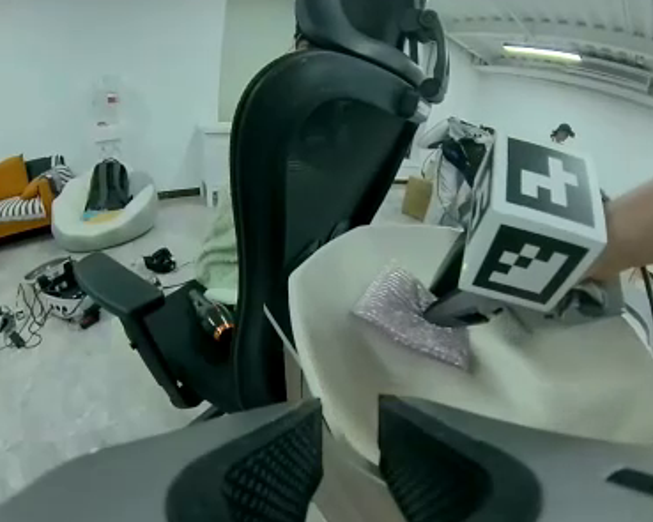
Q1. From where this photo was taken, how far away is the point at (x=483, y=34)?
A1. about 2.933 m

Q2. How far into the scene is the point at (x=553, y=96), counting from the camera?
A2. about 3.202 m

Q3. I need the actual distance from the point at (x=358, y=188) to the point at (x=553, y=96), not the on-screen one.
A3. about 5.329 m

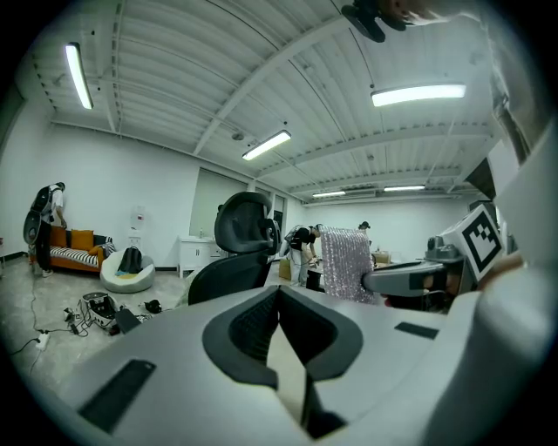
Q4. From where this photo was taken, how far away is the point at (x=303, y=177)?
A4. about 4.048 m

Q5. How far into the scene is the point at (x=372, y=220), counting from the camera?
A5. about 4.192 m

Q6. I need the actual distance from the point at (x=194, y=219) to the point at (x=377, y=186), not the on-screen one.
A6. about 5.609 m

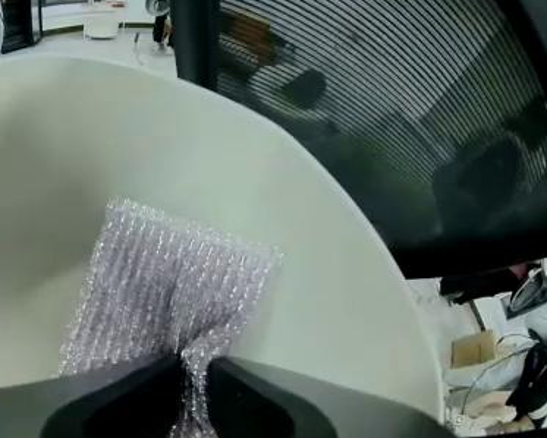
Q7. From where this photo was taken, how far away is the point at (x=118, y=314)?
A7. about 0.086 m

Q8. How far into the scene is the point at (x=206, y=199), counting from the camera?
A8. about 0.104 m

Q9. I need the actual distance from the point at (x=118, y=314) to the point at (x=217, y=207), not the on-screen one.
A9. about 0.076 m

